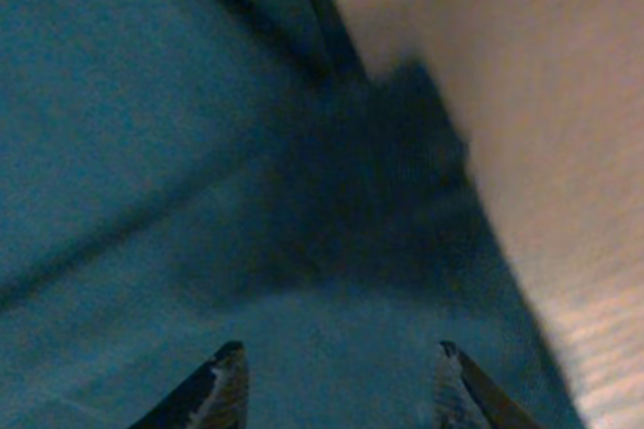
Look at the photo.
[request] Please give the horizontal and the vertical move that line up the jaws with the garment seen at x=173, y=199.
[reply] 5.4 centimeters left, 1.5 centimeters up.
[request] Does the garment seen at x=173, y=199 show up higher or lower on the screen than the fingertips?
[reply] Higher.
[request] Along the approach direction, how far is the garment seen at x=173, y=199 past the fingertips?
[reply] 6.1 centimeters.
